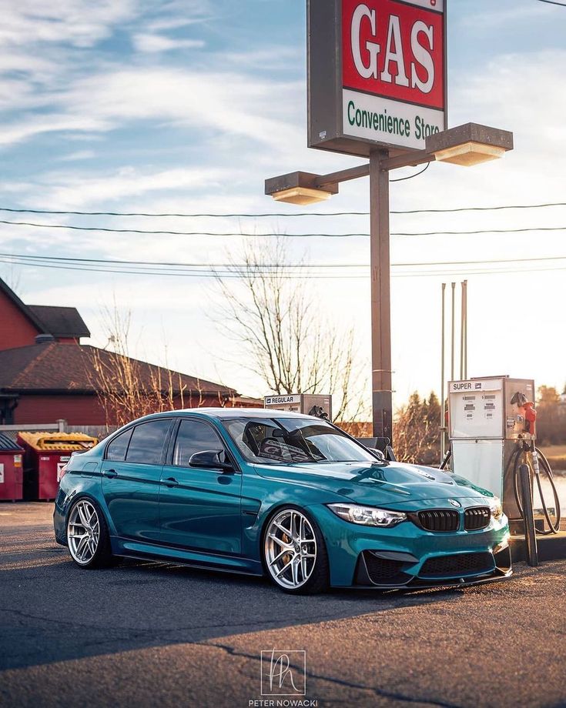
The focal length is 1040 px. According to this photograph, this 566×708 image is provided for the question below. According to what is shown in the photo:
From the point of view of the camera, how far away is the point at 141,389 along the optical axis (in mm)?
32750

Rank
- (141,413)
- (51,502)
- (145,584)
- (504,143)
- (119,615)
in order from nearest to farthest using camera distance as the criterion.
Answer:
(119,615) < (145,584) < (504,143) < (51,502) < (141,413)

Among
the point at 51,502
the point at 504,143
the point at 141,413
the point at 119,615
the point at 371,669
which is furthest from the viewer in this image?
the point at 141,413

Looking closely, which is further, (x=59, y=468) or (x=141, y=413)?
(x=141, y=413)

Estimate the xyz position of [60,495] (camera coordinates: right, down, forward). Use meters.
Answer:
(-2.25, 1.43, 10.50)

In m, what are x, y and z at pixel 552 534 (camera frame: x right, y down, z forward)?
(2.91, 1.95, 11.23)

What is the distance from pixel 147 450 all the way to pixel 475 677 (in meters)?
5.04

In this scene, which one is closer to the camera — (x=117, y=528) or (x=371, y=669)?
(x=371, y=669)

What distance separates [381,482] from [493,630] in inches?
74.9

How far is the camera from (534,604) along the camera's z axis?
7.71 m

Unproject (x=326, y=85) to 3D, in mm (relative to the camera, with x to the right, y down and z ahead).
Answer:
(558, -3474, 13461)

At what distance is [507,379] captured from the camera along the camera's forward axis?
38.1 ft

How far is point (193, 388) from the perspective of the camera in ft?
121

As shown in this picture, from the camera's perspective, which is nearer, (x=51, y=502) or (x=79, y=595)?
(x=79, y=595)

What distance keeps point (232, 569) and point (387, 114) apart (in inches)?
286

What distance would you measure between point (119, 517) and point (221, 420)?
1.41 meters

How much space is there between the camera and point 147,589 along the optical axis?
27.6ft

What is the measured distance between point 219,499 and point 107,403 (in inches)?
1114

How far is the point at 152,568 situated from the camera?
32.6 ft

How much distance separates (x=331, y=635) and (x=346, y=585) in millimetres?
1414

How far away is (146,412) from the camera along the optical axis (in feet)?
102

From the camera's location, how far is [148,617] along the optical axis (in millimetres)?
7059

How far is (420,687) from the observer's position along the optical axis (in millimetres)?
5156
